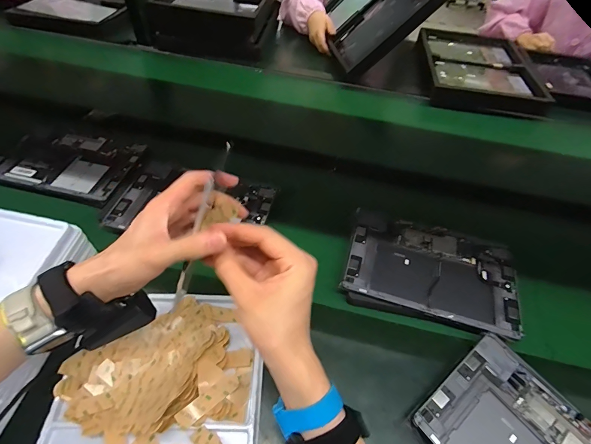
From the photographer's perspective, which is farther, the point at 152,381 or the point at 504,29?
the point at 504,29

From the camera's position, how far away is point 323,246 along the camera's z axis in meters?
0.561

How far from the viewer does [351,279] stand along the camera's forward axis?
0.506 metres

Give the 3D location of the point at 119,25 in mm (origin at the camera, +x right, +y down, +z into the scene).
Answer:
(-528, -588, 1000)

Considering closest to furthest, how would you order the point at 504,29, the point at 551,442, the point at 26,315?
the point at 26,315 → the point at 551,442 → the point at 504,29

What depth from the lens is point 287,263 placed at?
291 mm

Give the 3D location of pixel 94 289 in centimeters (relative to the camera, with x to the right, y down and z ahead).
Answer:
(-17.4, 5.9, 29.0)

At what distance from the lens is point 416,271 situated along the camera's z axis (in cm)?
52.4

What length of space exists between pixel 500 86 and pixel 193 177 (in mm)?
974

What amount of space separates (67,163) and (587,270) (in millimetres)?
960

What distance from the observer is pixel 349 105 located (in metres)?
0.956

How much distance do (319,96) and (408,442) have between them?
33.26 inches

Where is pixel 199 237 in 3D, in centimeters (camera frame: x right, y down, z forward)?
(-7.9, 1.2, 27.4)

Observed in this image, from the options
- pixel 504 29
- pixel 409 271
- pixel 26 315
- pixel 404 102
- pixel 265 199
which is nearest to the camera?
pixel 26 315

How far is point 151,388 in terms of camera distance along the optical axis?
0.401 metres

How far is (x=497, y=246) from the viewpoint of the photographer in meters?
0.555

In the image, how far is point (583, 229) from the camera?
2.105 feet

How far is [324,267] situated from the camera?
1.760ft

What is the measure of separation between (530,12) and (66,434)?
163.0 cm

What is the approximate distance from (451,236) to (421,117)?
18.43 inches

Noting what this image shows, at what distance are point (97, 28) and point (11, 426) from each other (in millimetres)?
1036

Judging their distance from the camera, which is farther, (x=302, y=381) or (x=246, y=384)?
(x=246, y=384)

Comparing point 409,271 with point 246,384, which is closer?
point 246,384
